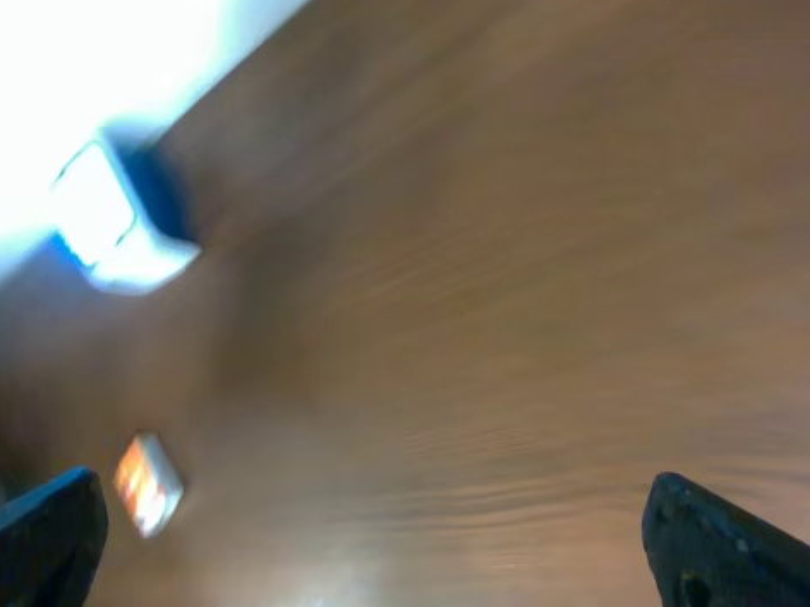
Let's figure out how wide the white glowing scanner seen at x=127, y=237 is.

The white glowing scanner seen at x=127, y=237: about 11.4 cm.

